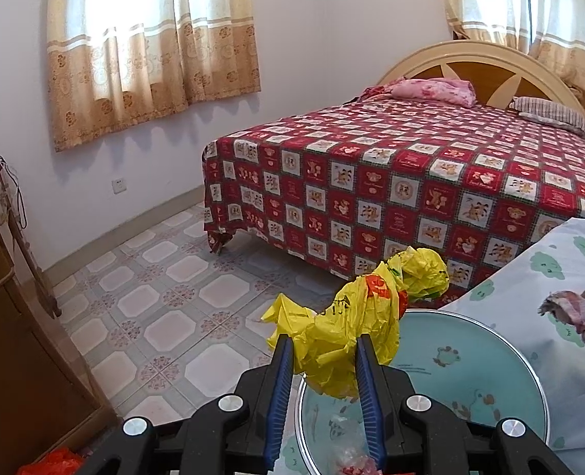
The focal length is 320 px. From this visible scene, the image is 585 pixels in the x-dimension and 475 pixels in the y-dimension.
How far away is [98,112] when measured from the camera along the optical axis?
4.747ft

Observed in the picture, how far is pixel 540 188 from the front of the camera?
0.56 m

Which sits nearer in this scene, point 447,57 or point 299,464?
point 299,464

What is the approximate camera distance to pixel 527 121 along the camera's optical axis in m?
1.55

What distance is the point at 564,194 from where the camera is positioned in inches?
20.78

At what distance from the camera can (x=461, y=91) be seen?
186.7 centimetres

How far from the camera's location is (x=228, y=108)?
219.5cm

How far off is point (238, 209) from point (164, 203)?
0.95m

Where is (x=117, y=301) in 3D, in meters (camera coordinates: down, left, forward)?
(0.283, 0.845, 1.330)

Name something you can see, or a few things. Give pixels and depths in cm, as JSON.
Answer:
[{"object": "bed", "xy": [425, 184], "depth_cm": 73.3}, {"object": "crumpled yellow plastic bag", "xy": [353, 324], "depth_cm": 12.3}, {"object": "round teal basin", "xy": [502, 360], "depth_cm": 24.5}]

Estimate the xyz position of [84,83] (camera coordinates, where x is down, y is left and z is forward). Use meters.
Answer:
(-0.857, 1.143, 1.304)

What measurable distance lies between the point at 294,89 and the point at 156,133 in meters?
1.33

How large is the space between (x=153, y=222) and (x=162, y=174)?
327mm

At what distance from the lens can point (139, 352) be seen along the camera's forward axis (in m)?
1.05

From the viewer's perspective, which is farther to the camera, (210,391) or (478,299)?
(210,391)

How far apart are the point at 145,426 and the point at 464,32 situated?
289.5 centimetres

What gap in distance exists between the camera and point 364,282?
0.462 ft

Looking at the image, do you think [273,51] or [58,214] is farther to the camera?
[273,51]
